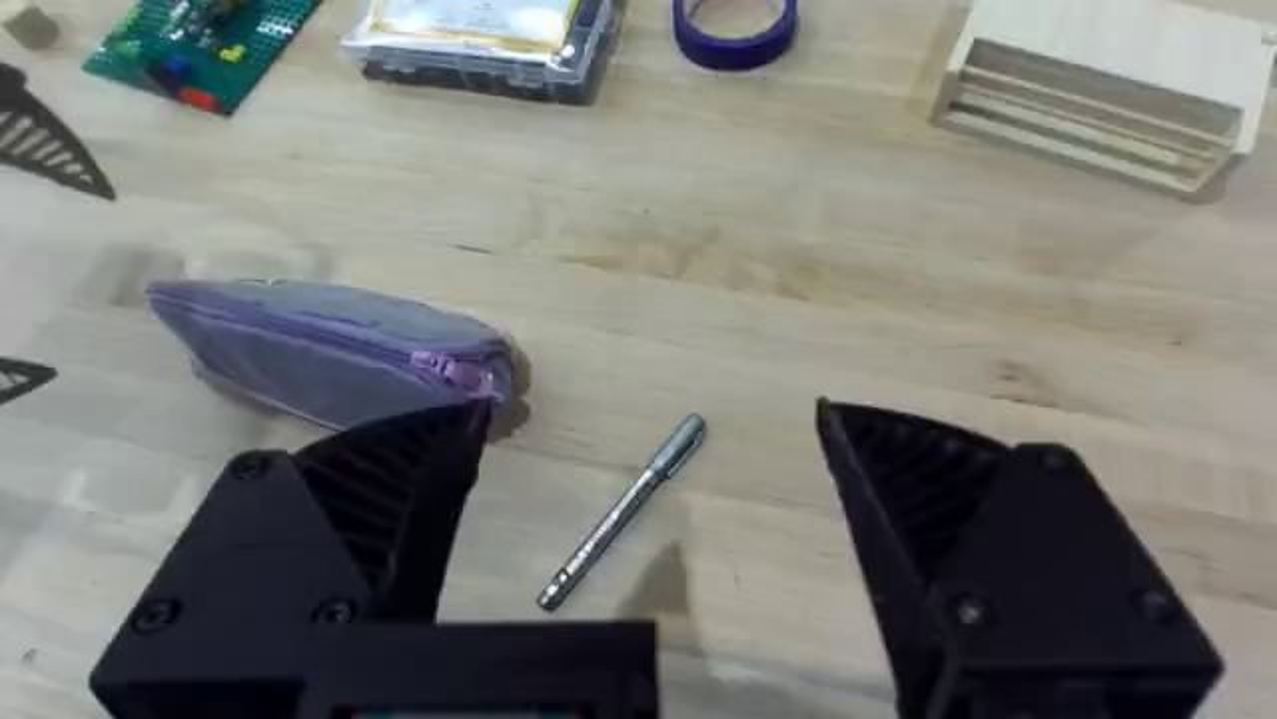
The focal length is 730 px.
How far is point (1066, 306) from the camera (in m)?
0.46
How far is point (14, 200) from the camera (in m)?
0.57
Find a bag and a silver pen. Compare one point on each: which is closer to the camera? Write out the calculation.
Bag: pixel (348, 356), depth ≈ 38.9 cm
Silver pen: pixel (685, 440), depth ≈ 43.5 cm
Comparison: 38.9 < 43.5
Answer: bag
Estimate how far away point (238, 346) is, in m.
0.41
